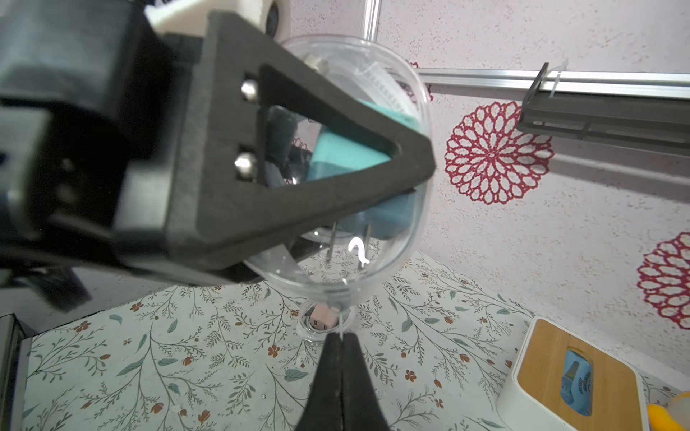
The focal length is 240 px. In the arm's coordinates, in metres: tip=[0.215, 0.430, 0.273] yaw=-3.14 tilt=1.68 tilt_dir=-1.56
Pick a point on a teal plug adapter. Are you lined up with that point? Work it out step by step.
Teal plug adapter: pixel (346, 160)
Going straight down, the gripper lands at: (343, 348)
Offset right in the image ≈ -0.003 m
Offset up in the image ≈ 0.009 m
Image right, in the arm's axes = (cos(yaw), sin(yaw)) = (cos(-3.14), sin(-3.14)) = (-1.000, -0.002)
Image up, in the arm's axes = (-sin(yaw), cos(yaw)) = (0.002, -1.000)
Move = offset right * image right + offset up * image up = -0.003 * (-1.000, -0.002) + 0.009 * (0.002, -1.000) = (0.003, -0.009) m
New position = tip + move = (0.215, 0.430) + (0.003, -0.009) = (0.218, 0.421) m
Distance to move = sqrt(0.003^2 + (-0.009)^2) = 0.009 m
Lined up (within 0.02 m)? 0.009 < 0.02, so yes
